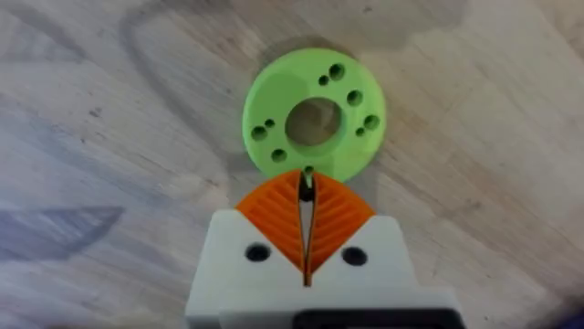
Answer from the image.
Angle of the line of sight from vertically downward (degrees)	27°
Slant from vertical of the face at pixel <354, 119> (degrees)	86°
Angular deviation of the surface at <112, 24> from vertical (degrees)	90°
